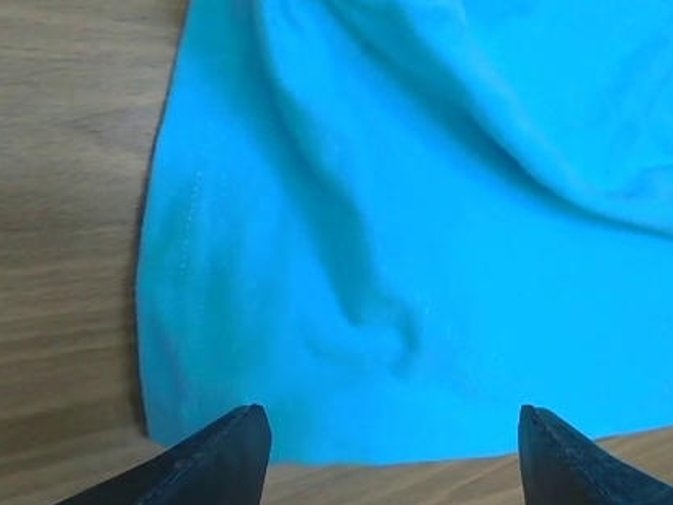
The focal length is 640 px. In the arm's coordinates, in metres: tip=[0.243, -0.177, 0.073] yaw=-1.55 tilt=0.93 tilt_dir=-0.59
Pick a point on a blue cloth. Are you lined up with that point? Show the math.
Blue cloth: pixel (615, 188)
Where the gripper would land, going straight down: (276, 374)
Offset right in the picture: about 0.155 m
Offset up in the picture: about 0.061 m
Picture right, in the arm's axes = (cos(yaw), sin(yaw)) = (cos(-1.55), sin(-1.55)) = (0.021, -1.000)
Picture up, in the arm's axes = (-sin(yaw), cos(yaw)) = (1.000, 0.021)
Move = offset right * picture right + offset up * picture up = 0.155 * (0.021, -1.000) + 0.061 * (1.000, 0.021) = (0.064, -0.154) m
New position = tip + move = (0.243, -0.177) + (0.064, -0.154) = (0.307, -0.331) m
Distance to move = sqrt(0.064^2 + (-0.154)^2) = 0.167 m
Lined up (within 0.02 m)? 0.167 >= 0.02, so no
